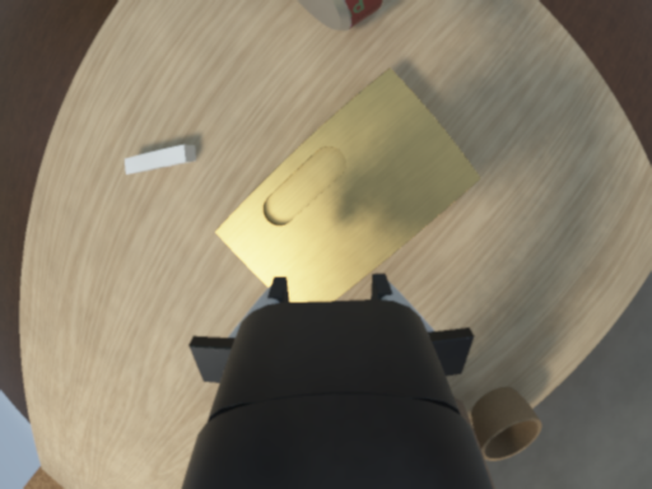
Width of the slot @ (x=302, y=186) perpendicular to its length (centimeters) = 2.1 centimetres
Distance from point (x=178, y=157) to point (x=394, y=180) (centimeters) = 15.7 centimetres
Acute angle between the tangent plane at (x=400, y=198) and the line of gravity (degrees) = 90°
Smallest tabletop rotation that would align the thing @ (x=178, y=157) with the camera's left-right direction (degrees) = 4°
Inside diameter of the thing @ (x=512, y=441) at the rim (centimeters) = 6.2 centimetres
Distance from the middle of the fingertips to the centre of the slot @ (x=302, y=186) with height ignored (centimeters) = 4.8 centimetres
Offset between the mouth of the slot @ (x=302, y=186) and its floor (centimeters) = 0.5 centimetres
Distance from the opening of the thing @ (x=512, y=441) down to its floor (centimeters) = 4.9 centimetres
